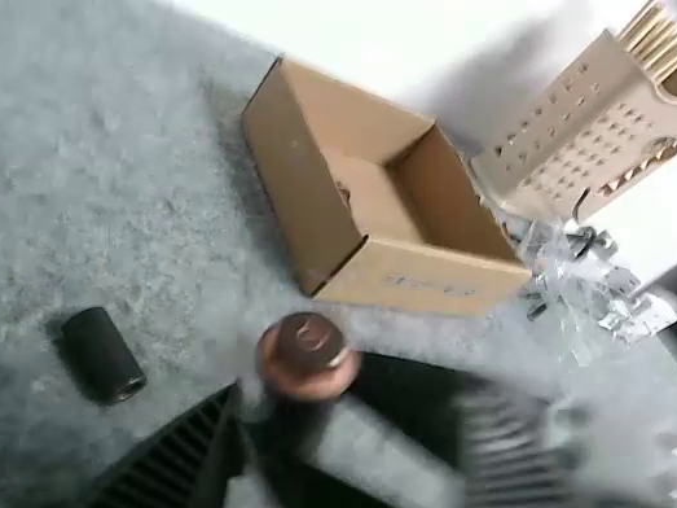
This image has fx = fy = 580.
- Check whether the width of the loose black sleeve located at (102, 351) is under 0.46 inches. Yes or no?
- No.
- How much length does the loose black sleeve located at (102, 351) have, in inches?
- It comes to about 1.4 inches.
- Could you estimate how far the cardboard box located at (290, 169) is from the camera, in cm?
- Approximately 33.0 centimetres.
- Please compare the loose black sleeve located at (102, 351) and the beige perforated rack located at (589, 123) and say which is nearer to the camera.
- Going with the loose black sleeve.
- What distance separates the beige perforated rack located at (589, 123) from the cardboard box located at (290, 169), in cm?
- Roughly 36.7 centimetres.
